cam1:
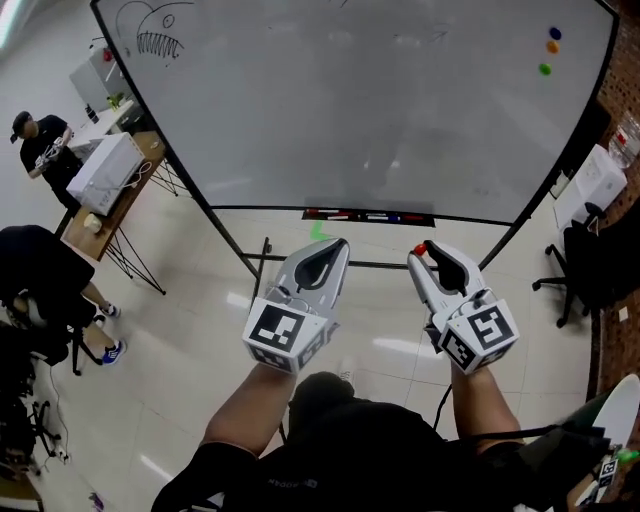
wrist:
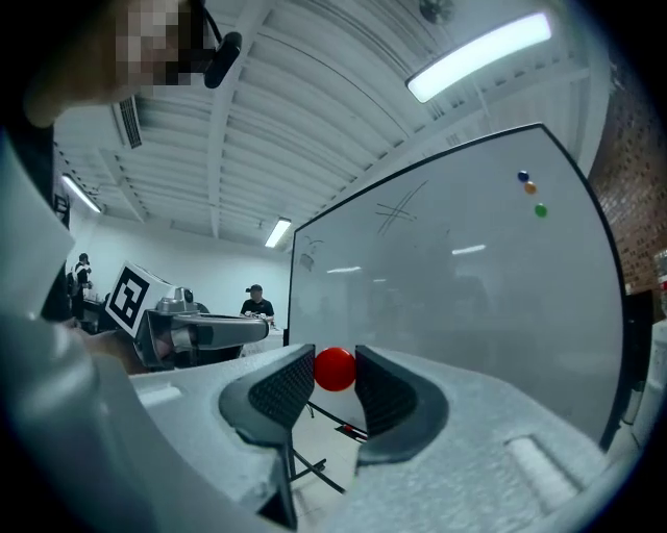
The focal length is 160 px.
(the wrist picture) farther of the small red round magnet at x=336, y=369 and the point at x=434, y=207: The point at x=434, y=207
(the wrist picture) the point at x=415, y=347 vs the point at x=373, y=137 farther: The point at x=373, y=137
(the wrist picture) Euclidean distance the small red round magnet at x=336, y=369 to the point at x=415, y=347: 0.352 metres
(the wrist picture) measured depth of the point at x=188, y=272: 2.786 metres
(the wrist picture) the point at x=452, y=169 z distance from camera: 0.356 metres
